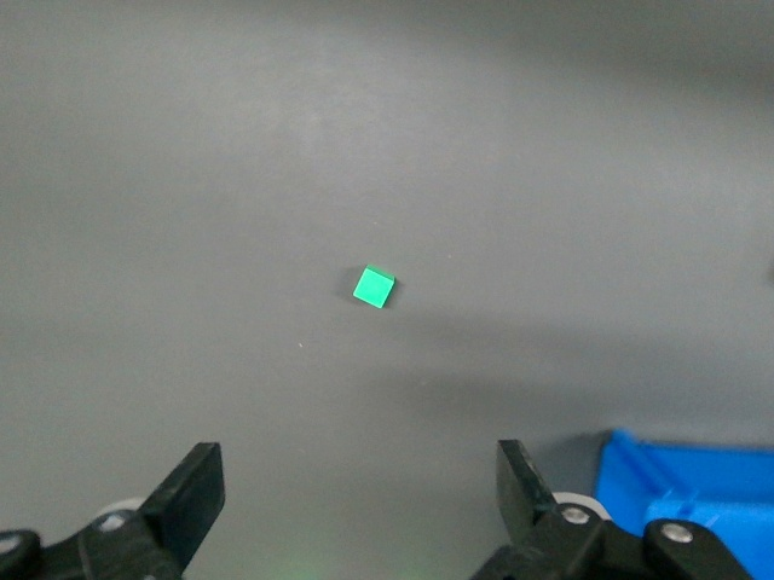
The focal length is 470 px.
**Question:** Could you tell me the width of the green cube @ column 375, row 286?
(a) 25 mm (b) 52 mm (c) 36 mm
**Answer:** (c) 36 mm

